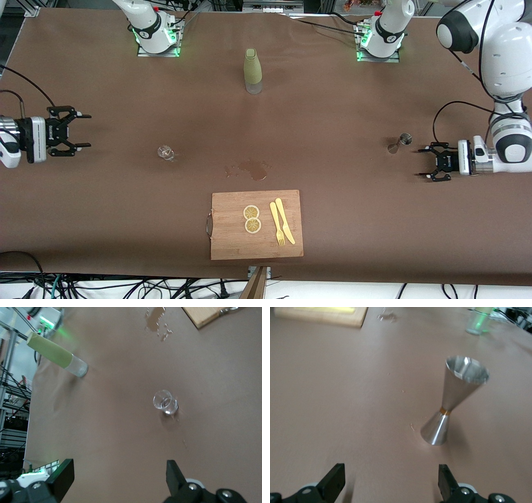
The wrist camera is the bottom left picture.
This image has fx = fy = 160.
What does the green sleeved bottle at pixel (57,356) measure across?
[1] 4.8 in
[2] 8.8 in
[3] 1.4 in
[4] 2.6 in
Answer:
[4]
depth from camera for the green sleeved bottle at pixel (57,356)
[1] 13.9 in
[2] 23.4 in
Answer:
[2]
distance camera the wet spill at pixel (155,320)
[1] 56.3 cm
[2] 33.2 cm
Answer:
[1]
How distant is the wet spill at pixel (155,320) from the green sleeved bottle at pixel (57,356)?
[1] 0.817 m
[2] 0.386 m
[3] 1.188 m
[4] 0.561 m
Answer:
[2]
